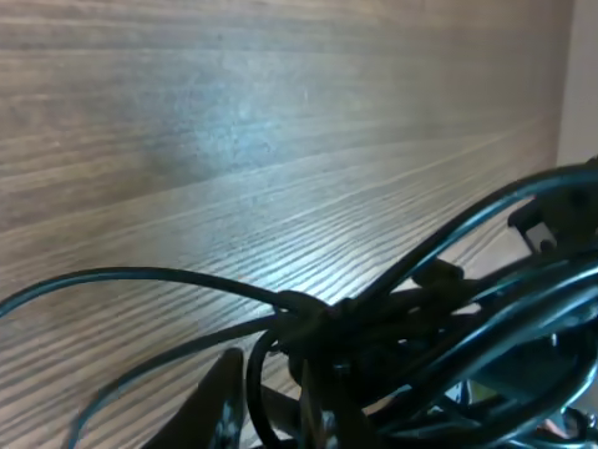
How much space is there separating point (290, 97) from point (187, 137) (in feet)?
0.25

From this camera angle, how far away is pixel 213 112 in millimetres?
209

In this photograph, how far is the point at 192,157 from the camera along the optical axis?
20.4cm

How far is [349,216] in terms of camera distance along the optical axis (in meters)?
0.31

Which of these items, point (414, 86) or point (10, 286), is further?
point (414, 86)

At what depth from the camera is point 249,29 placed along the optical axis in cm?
21.7

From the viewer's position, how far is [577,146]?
2.229ft

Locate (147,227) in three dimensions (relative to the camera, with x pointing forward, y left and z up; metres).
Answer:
(0.191, 0.073, -0.002)

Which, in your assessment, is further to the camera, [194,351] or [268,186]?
[268,186]

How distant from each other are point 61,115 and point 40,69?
18mm

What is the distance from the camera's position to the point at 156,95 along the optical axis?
0.18 meters

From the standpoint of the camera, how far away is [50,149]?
0.513ft

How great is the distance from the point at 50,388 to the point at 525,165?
0.62m

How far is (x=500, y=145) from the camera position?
20.15 inches

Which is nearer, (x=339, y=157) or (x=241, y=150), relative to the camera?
(x=241, y=150)

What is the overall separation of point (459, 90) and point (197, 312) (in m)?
0.34

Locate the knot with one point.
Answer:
(308,327)

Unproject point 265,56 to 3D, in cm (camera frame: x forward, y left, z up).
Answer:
(22.8, 1.9, 9.5)
